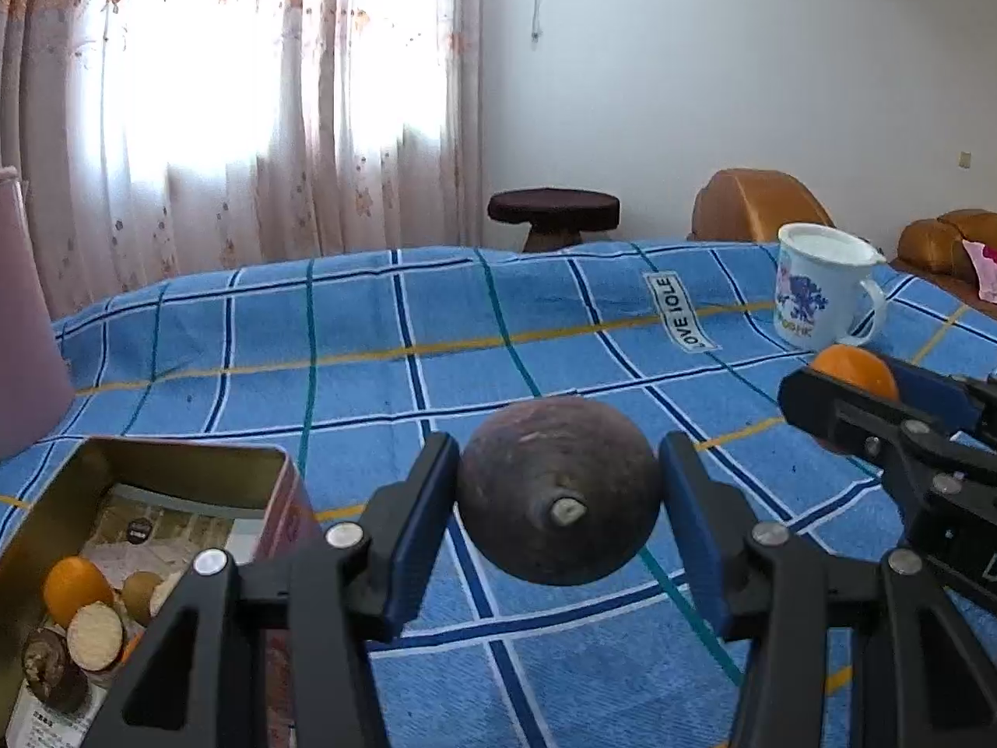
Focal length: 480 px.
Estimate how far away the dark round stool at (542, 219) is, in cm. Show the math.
Real size ≈ 52.5 cm
Edges: (500, 222), (618, 215)
Size in pixels = √((618 − 500)² + (222 − 215)²) = 118 px
Depth = focal length × real size ÷ size in pixels = 480 × 52.5 ÷ 118 = 213.6 cm
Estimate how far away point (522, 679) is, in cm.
13.7
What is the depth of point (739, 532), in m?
0.077
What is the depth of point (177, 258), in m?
0.886
